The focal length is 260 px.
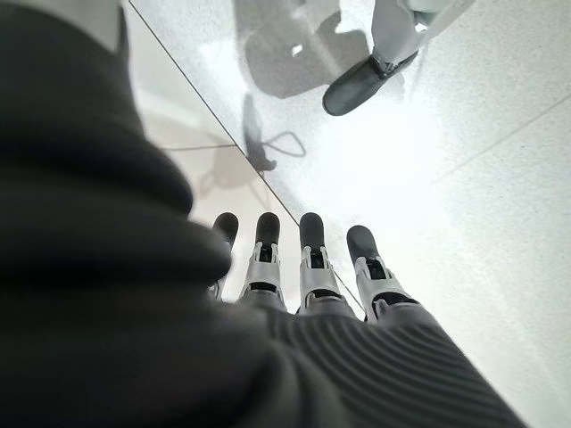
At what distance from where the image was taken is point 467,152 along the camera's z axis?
0.518 meters

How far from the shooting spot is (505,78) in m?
0.459

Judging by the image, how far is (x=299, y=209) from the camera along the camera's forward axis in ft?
2.029

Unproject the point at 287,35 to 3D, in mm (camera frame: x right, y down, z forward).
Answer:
(50, -363, 529)

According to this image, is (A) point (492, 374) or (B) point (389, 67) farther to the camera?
(A) point (492, 374)

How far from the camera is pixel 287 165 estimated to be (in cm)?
59.6

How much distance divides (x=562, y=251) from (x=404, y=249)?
1.006 ft

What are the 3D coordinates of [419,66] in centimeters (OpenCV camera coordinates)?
(29.0, -27.8, 48.8)

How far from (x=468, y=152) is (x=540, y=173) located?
0.139 meters

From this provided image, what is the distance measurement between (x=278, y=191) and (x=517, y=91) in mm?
472

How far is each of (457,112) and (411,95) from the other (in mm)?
90

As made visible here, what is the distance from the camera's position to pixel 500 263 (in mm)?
562

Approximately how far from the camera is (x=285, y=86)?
0.554 m

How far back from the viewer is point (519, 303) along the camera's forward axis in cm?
57.2

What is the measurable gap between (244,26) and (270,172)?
0.301 metres

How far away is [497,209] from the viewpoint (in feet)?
1.762

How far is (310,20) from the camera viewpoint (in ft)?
1.684

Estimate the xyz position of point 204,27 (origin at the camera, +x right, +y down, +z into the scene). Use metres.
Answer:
(-0.122, -0.400, 0.557)

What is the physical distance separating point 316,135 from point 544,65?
398 millimetres
